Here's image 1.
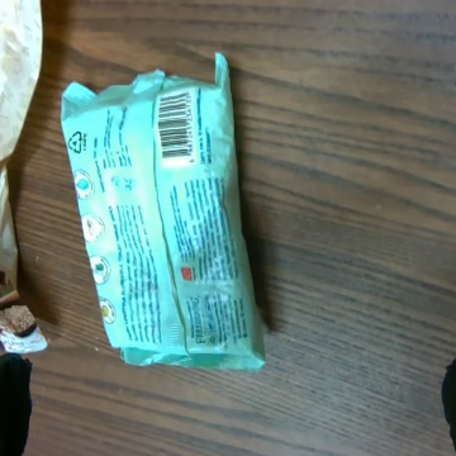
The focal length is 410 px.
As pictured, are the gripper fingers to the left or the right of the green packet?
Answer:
Right
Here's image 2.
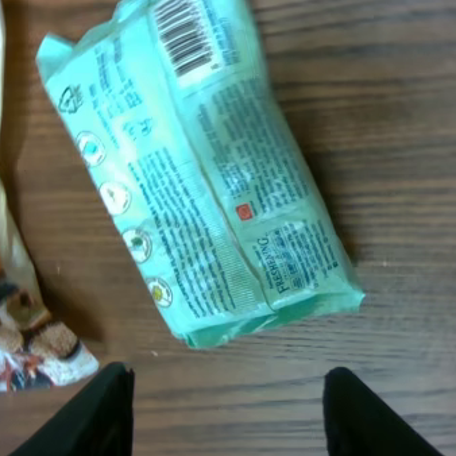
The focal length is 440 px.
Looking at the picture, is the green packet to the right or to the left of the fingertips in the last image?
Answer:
Left
